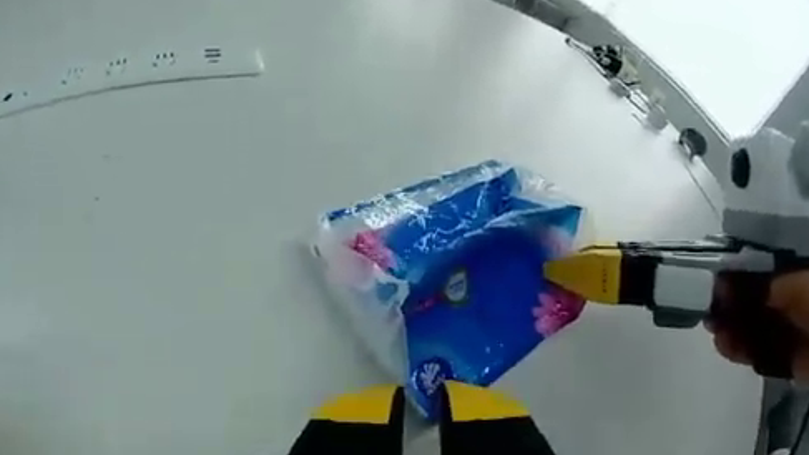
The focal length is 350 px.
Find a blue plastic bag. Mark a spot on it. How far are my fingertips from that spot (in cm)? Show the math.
Where the fingertips would meet: at (414, 365), depth: about 12.4 cm
Blue plastic bag: at (434, 263), depth: about 14.7 cm
Ahead = object depth - fingertip depth = 14.7 - 12.4 = 2.3 cm
Right of the fingertips: about 0.8 cm
Down from the fingertips: about -3.7 cm
Straight-line distance = sqrt(ahead^2 + right^2 + down^2) = sqrt(2.3^2 + 0.8^2 + (-3.7)^2) = 4.4 cm
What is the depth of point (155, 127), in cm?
15.9
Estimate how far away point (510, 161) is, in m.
0.289
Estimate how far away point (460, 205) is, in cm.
18.3
